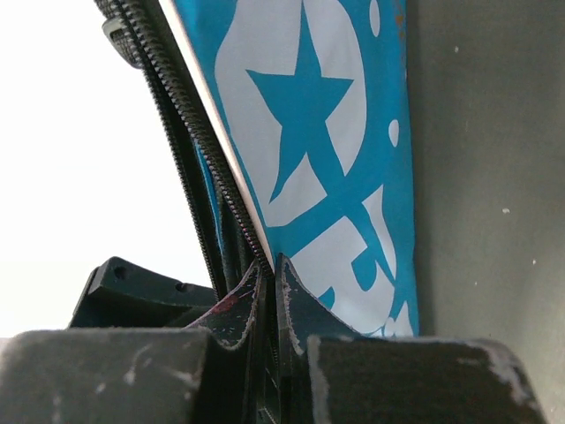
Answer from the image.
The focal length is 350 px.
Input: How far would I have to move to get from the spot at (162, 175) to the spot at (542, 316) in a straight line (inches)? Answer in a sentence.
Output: Between the spot at (162, 175) and the spot at (542, 316), the distance is 20.2in.
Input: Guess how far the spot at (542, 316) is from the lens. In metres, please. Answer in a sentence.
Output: The spot at (542, 316) lies at roughly 0.211m from the camera.
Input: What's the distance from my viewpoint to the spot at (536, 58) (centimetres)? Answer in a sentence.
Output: In camera coordinates, the spot at (536, 58) has a depth of 18.2cm.
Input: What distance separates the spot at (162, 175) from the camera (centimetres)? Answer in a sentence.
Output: The camera is separated from the spot at (162, 175) by 55.9cm.
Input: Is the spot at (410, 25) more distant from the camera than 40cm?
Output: No.
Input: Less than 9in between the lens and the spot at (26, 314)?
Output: No.
